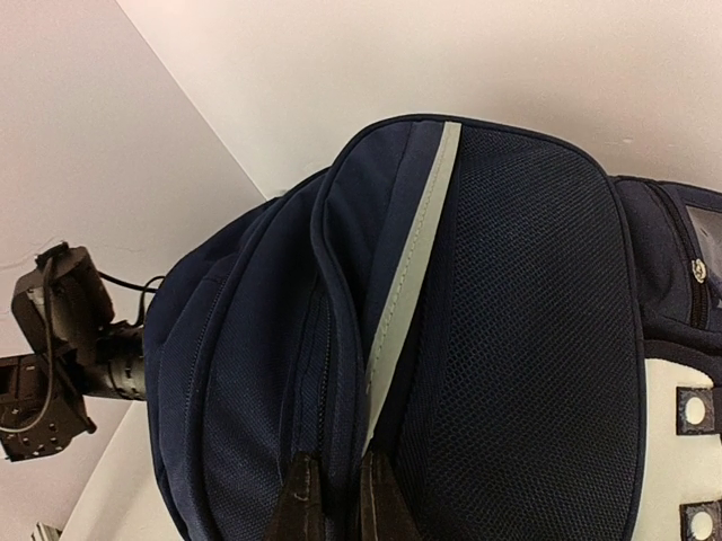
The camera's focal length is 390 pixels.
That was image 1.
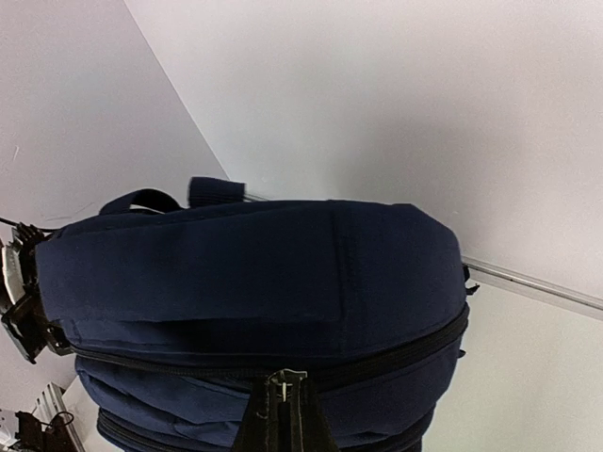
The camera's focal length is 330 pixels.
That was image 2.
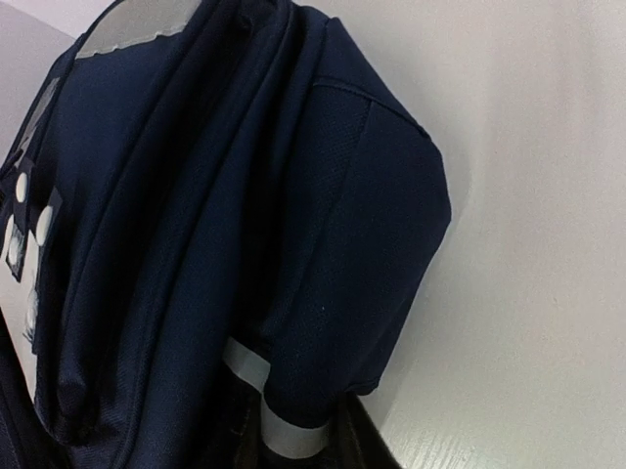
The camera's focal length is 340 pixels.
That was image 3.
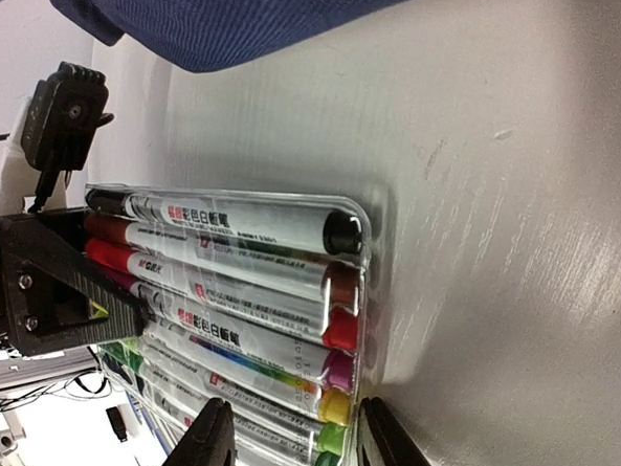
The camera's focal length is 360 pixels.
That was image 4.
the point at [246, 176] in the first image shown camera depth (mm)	702
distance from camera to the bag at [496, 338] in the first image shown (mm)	136
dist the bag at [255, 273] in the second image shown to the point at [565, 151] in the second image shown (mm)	370
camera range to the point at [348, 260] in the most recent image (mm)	88
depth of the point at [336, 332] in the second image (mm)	129
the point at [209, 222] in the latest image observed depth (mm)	109
